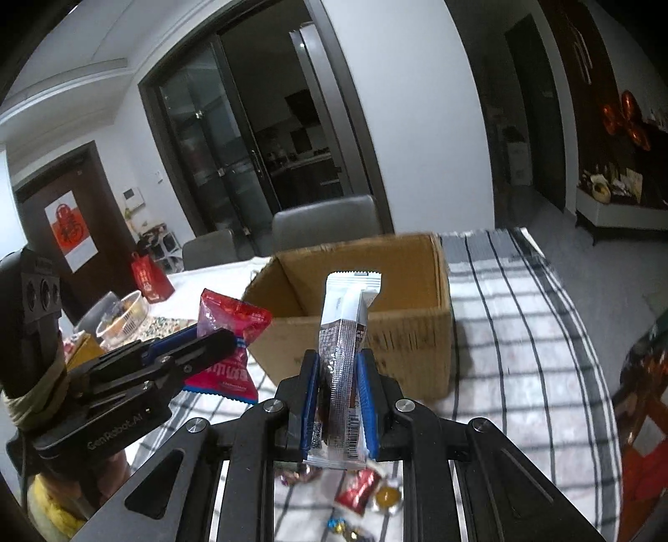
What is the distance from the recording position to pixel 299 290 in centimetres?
40.8

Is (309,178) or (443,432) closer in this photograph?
(443,432)

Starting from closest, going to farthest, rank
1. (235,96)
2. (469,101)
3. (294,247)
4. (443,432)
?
(443,432) → (294,247) → (469,101) → (235,96)

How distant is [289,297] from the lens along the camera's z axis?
0.400 m

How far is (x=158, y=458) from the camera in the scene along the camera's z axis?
48 mm

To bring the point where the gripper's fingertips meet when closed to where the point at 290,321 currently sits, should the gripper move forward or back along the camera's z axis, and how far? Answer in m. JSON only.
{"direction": "forward", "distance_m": 0.108}

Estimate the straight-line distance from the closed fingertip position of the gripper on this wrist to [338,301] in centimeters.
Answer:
3.1

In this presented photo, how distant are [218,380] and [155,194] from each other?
7.742ft

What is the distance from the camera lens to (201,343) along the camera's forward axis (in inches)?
5.11

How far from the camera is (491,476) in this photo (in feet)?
0.146

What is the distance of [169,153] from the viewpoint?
1.512 metres

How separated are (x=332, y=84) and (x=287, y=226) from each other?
3.205ft

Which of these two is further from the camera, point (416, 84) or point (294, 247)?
point (416, 84)

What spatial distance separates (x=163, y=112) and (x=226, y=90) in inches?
27.82

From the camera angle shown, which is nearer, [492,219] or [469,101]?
[469,101]

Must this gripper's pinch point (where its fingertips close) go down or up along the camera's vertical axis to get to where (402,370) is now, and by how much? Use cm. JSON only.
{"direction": "down", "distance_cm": 4.6}

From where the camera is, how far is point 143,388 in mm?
82

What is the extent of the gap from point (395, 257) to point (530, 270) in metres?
0.300

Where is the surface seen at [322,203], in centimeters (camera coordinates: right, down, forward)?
(-4.8, -25.4, 74.8)

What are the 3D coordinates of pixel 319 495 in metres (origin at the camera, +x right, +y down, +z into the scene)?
(-0.020, 0.229, 0.214)

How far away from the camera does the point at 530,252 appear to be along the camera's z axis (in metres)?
0.428

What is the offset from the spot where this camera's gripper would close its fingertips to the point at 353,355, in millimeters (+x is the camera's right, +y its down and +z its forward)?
(6, -4, -11)

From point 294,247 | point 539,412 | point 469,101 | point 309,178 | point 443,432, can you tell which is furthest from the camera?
point 309,178

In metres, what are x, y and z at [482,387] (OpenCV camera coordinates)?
(0.177, 0.124, 0.263)

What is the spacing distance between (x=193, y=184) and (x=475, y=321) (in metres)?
2.136

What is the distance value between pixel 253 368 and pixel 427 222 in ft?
4.067

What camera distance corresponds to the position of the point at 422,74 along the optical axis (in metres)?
0.853
